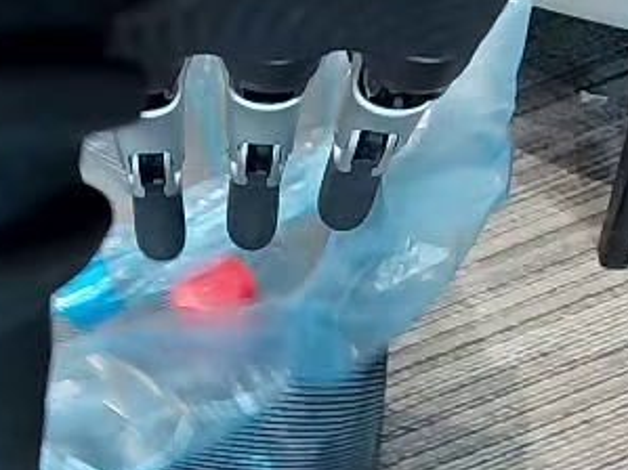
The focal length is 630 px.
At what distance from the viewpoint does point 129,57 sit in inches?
2.38

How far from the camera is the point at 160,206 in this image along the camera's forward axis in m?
0.155

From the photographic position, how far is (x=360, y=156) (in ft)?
0.488

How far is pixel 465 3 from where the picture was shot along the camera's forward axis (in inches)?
3.00

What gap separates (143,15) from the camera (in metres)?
0.061

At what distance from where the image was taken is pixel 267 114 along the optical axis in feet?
0.441

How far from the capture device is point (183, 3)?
6.5cm

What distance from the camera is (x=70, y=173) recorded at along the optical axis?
0.059 m

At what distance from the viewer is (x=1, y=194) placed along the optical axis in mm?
52
